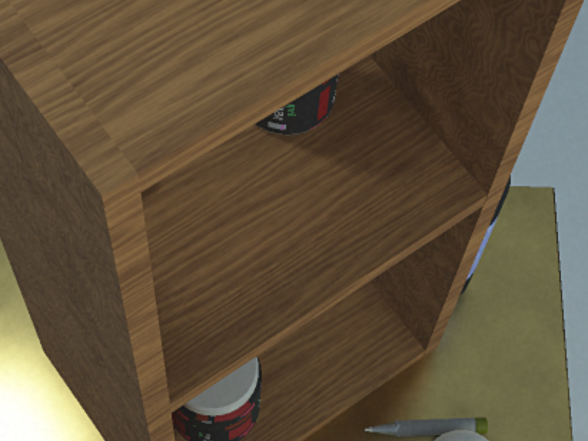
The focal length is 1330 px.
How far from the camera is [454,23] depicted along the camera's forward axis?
0.79 metres

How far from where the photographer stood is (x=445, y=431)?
1.13 metres

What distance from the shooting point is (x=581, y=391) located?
1985mm

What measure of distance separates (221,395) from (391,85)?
0.28 meters

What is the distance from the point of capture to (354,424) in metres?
1.14

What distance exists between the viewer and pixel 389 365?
1.15 metres

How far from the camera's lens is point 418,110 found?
0.90 meters

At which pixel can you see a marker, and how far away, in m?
(431, 427), 1.130 m

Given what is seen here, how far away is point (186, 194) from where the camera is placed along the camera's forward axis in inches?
34.22

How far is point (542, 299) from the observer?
1.20 m

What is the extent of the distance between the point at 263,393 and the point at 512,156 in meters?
0.38

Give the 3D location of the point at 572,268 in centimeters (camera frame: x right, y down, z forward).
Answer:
(43.8, 7.5, 207.1)

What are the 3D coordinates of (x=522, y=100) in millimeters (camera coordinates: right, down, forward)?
(133, -69, 770)
